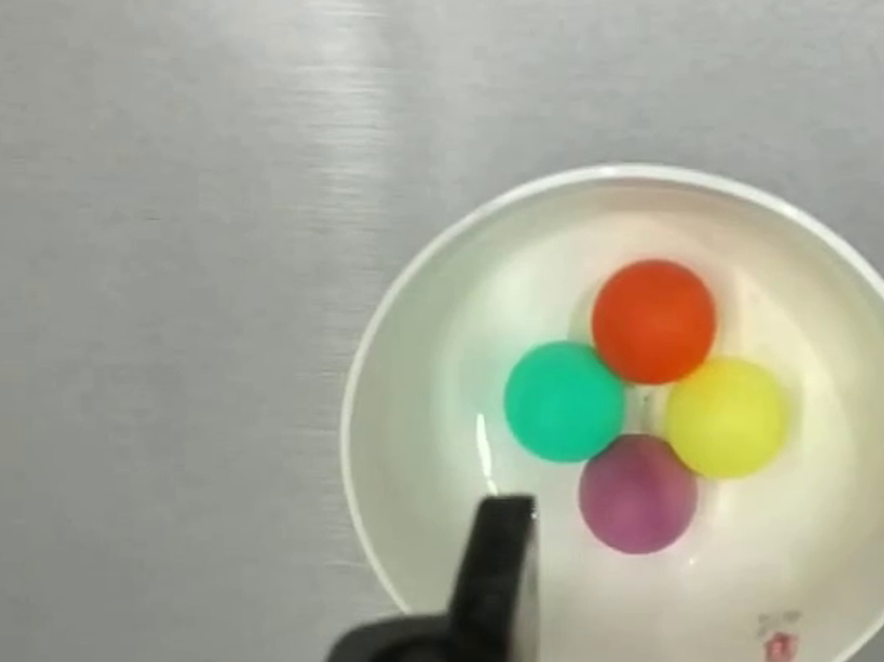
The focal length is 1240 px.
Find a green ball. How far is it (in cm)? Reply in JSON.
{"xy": [566, 403], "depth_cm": 38.9}
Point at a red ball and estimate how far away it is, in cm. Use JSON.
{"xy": [654, 320], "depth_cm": 37.9}
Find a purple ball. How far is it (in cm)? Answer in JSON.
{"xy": [639, 495], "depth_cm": 40.0}
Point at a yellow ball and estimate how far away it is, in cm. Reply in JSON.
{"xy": [729, 420], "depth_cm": 38.8}
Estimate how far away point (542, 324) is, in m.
0.409
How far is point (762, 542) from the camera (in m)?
0.420
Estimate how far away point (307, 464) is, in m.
0.452
